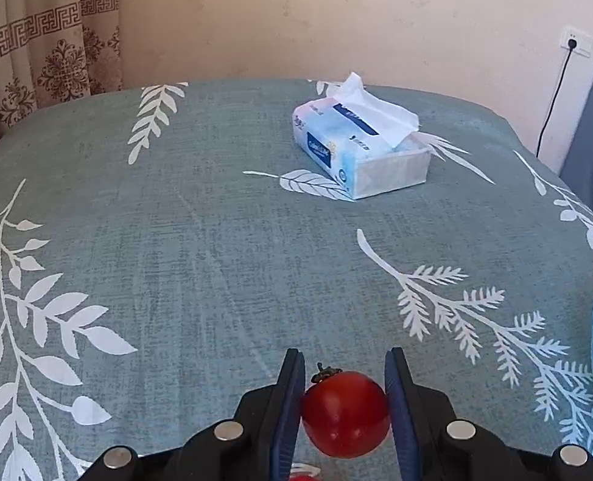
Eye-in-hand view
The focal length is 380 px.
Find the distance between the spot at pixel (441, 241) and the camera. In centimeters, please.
30.2 centimeters.
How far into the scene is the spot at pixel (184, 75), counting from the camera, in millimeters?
996 millimeters.
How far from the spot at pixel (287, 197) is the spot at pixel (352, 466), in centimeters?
22.8 centimeters.
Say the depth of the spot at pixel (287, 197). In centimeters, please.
33.1 centimeters.
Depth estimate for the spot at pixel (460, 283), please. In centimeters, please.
26.8 centimeters.
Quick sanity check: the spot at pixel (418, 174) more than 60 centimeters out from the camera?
No.
